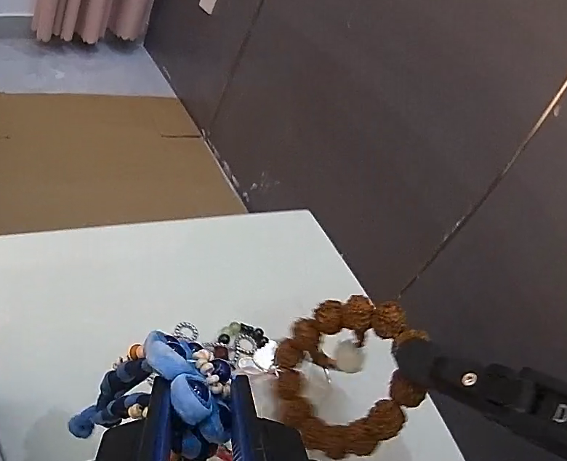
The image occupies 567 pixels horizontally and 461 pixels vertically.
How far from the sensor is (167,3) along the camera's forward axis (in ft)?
4.862

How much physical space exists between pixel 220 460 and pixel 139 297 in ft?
0.397

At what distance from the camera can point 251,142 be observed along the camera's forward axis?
44.77 inches

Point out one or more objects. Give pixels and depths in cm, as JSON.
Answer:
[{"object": "table", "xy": [50, 291], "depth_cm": 25.6}]

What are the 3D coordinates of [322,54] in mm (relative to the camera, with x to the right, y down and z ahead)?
(95, -380, 915)

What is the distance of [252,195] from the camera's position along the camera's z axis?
1145 millimetres

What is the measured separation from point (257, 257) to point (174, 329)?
0.106 metres

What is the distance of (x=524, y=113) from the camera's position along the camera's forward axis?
1.932 ft

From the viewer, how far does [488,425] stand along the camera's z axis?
63.2cm

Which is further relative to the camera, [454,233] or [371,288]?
[371,288]

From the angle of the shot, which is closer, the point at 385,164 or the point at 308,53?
the point at 385,164

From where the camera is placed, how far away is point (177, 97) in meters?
1.453

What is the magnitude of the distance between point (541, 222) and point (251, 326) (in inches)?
19.47

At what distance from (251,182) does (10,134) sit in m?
0.648

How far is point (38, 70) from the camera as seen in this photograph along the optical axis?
1270 mm

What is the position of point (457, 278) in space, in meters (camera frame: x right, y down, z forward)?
(0.291, 0.072, 0.700)

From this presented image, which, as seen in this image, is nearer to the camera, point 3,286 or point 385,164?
point 3,286

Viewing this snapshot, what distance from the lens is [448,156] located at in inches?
27.75
